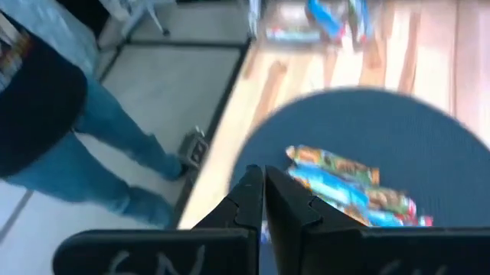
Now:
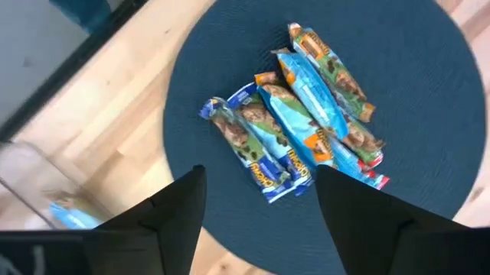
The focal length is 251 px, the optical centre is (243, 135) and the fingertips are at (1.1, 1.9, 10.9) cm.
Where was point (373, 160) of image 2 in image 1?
[407, 208]
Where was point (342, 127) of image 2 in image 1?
[360, 197]
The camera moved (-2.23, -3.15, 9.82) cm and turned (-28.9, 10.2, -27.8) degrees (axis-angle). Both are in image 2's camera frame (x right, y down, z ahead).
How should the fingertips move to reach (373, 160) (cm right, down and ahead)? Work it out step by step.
Same point in image 1: (407, 208)
Lens distortion: small
With the camera's turn undone = (407, 208) rotated by (28.9, -10.2, 27.8) degrees = (325, 131)
Disparity in x = 325 - 373 = -48 px
Pixels from centre = 325 - 243 = 82 px
Depth = (focal length · move right - pixels from centre · move ahead) / disparity = (251 · (-2.23) - 82 · 9.82) / (-48) = (-559.73 - 805.24) / (-48) = -1364.97 / (-48) = 28.4 cm
Right of the camera = (x - centre x) · depth / focal length = (373 - 243) · 28.4 / 251 = 14.7 cm
Down from the camera = (y - centre y) · depth / focal length = (160 - 135) · 28.4 / 251 = 2.8 cm
Offset = (right, down, depth) - fingertips = (14.7, 2.8, 28.4) - (1.1, 1.9, 10.9) = (13.6, 0.9, 17.5) cm
Between the fingers? no
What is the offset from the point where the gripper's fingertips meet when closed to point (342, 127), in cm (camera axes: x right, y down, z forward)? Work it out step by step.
Same point in image 1: (360, 197)
Lens distortion: small
With the camera's turn undone = (360, 197) rotated by (28.9, -10.2, 27.8) degrees = (298, 106)
Disparity in x = 298 - 342 = -44 px
Pixels from centre = 298 - 243 = 55 px
Depth = (focal length · move right - pixels from centre · move ahead) / disparity = (251 · (-2.23) - 55 · 9.82) / (-44) = (-559.73 - 540.1) / (-44) = -1099.83 / (-44) = 25.0 cm
Right of the camera = (x - centre x) · depth / focal length = (342 - 243) · 25.0 / 251 = 9.9 cm
Down from the camera = (y - centre y) · depth / focal length = (127 - 135) · 25.0 / 251 = -0.8 cm
Offset = (right, down, depth) - fingertips = (9.9, -0.8, 25.0) - (1.1, 1.9, 10.9) = (8.8, -2.7, 14.1) cm
Between the fingers? no
